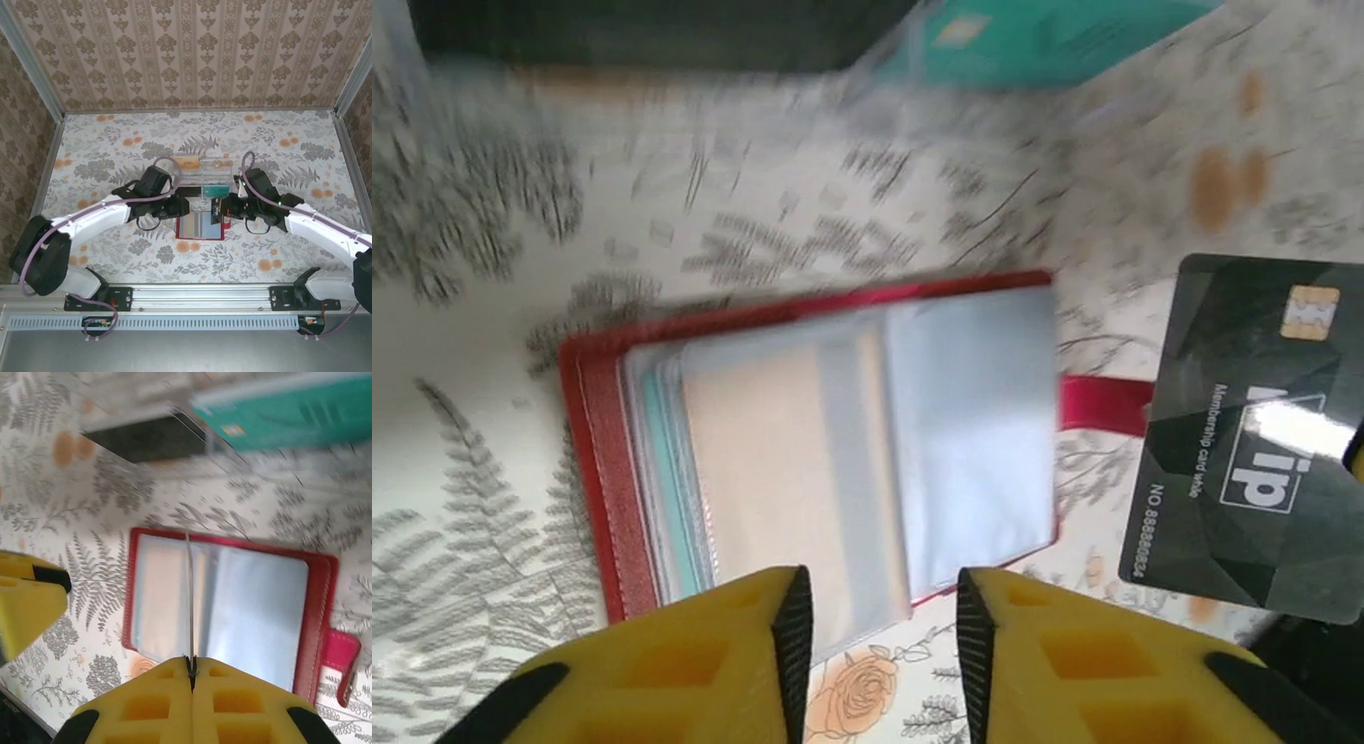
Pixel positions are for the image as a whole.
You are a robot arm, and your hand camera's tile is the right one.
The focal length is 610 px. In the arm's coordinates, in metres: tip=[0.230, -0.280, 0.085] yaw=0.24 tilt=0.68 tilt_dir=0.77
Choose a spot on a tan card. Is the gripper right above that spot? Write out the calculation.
Tan card: pixel (766, 467)
Spot straight below the gripper: (729, 488)
Gap right in the picture: about 0.010 m
Gap up in the picture: about 0.004 m
Picture right, in the arm's axes = (cos(yaw), sin(yaw)) = (cos(0.24), sin(0.24)) = (0.971, 0.238)
Picture up, in the arm's axes = (-sin(yaw), cos(yaw)) = (-0.238, 0.971)
Move = gap right * picture right + gap up * picture up = 0.010 * (0.971, 0.238) + 0.004 * (-0.238, 0.971) = (0.009, 0.006) m
Target = tip + move = (0.230, -0.280) + (0.009, 0.006) = (0.239, -0.274) m
Length of the move = sqrt(0.009^2 + 0.006^2) = 0.011 m
Lined up (within 0.02 m)? 0.011 < 0.02, so yes
